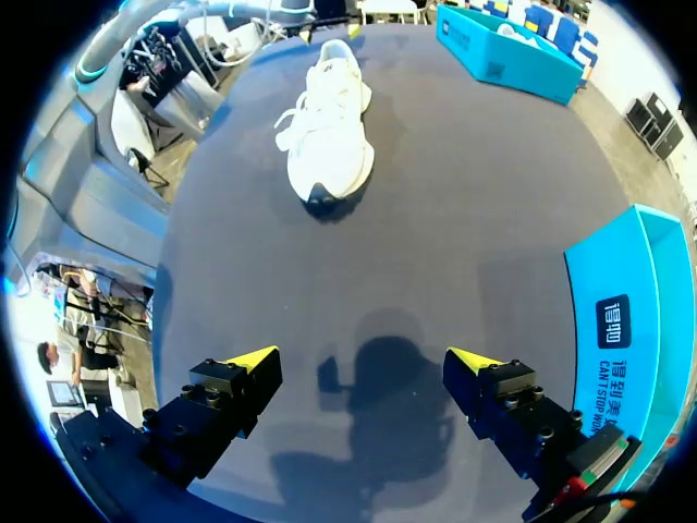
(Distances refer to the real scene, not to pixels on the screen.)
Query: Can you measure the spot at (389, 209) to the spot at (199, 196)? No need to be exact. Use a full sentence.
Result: Measured point to point, the spot at (389, 209) and the spot at (199, 196) are 33 cm apart.
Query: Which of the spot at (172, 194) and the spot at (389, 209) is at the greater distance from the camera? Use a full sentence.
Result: When the spot at (172, 194) and the spot at (389, 209) are compared by camera distance, the farther is the spot at (172, 194).
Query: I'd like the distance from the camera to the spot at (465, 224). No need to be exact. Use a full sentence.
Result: In camera coordinates, the spot at (465, 224) has a depth of 25 cm.
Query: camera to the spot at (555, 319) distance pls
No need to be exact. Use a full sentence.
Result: The depth at the spot at (555, 319) is 20 cm.
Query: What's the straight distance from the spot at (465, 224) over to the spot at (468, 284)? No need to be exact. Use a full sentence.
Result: In the real scene, the spot at (465, 224) and the spot at (468, 284) are separated by 7 cm, point to point.
